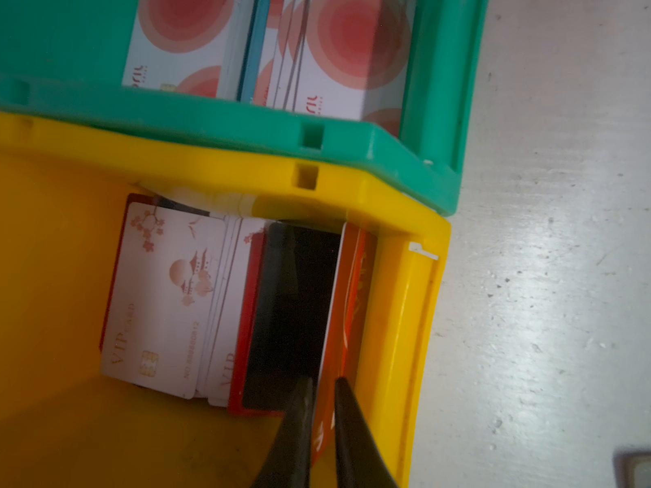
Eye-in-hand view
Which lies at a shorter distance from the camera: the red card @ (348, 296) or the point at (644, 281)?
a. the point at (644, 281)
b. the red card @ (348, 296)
b
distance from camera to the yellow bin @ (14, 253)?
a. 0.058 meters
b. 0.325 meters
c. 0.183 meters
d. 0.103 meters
d
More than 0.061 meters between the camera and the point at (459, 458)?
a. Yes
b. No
a
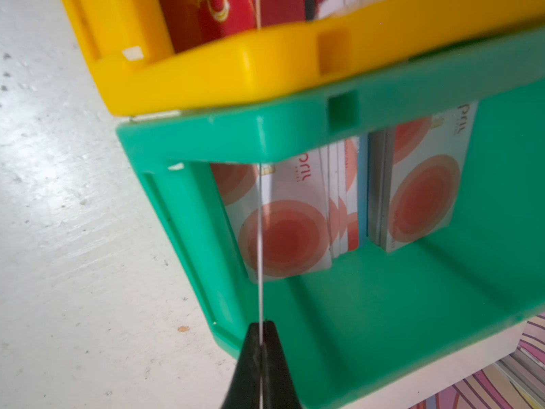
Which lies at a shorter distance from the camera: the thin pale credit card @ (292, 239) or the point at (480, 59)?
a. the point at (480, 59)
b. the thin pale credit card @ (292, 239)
a
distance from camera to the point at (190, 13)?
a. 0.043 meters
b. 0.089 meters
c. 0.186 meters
b
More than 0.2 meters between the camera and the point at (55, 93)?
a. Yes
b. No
b
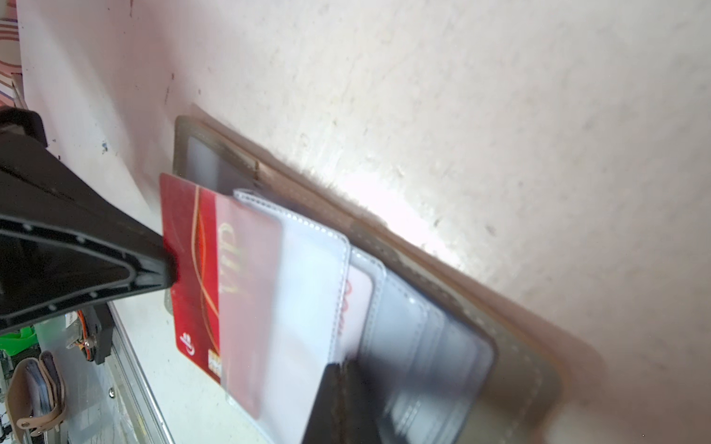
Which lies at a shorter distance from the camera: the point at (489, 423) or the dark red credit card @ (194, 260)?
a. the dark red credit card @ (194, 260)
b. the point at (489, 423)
b
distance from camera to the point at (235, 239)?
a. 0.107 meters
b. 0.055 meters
a
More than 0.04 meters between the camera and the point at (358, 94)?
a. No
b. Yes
b
